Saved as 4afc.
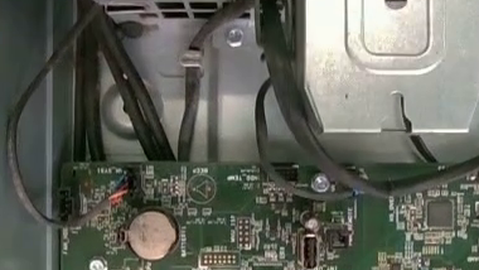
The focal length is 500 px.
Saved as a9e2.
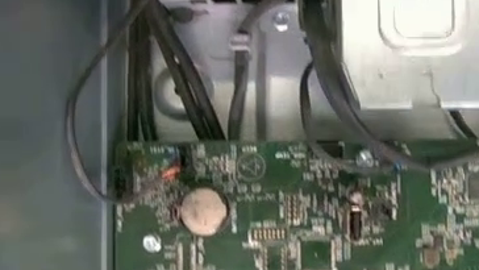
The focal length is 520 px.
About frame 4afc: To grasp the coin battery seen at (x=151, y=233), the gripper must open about 0.9 inches.
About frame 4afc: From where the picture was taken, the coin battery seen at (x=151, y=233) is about 8.1 inches away.
